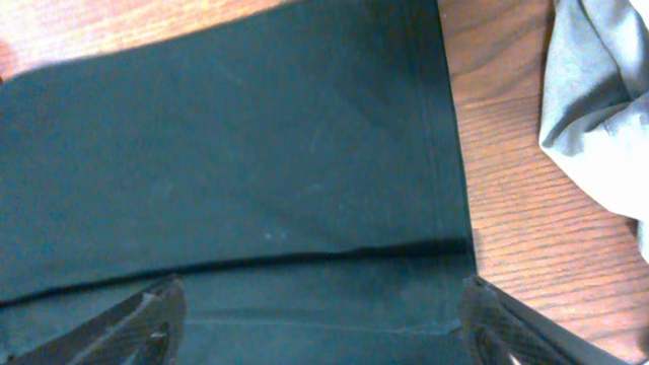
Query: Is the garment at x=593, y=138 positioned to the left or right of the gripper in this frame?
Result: right
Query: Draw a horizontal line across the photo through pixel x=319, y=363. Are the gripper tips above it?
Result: yes
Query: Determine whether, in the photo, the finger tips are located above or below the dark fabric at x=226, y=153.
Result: below
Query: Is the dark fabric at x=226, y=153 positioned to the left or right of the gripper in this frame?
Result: left
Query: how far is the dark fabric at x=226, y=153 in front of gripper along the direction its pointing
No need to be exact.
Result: 16 centimeters
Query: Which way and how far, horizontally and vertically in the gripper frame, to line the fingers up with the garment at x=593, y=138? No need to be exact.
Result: right 14 centimeters and up 2 centimeters
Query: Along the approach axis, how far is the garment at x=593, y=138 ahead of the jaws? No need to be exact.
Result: 9 centimeters
